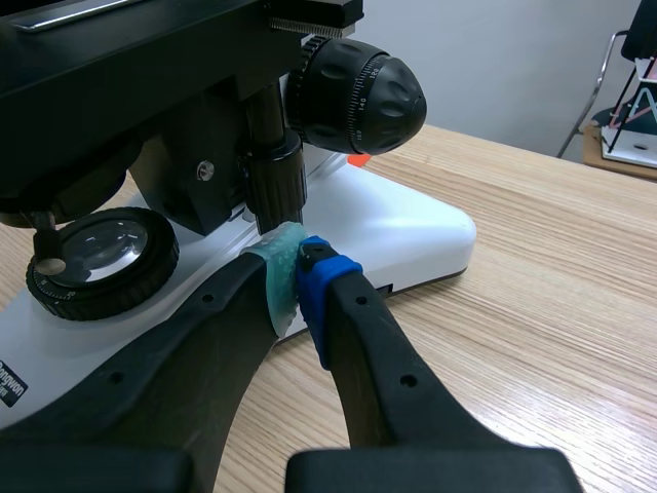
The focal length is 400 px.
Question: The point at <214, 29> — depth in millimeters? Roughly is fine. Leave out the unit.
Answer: 110

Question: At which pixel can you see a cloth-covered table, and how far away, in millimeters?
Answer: Not in frame

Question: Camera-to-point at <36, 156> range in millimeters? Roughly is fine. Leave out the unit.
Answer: 89

